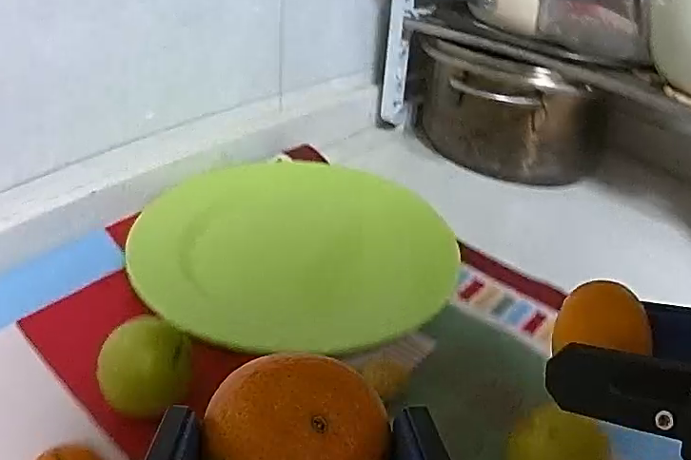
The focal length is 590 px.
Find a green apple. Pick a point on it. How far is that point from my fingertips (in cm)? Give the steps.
Where the fingertips would meet: pixel (294, 423), depth ≈ 13.1 cm
Green apple: pixel (144, 366), depth ≈ 26.3 cm
Ahead = object depth − fingertip depth = 26.3 − 13.1 = 13.2 cm
Right of the fingertips ≈ -7.0 cm
Down from the fingertips ≈ 0.9 cm
Straight-line distance = √(ahead² + right² + down²) = √(13.2² + (-7.0)² + 0.9²) = 15.0 cm
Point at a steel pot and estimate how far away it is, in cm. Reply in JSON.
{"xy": [503, 122], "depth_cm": 47.9}
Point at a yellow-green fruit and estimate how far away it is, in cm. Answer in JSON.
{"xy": [558, 454], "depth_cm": 22.2}
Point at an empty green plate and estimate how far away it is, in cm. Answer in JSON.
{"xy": [294, 259], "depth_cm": 39.3}
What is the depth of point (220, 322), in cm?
32.5
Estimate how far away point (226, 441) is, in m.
0.108
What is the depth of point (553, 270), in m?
0.405
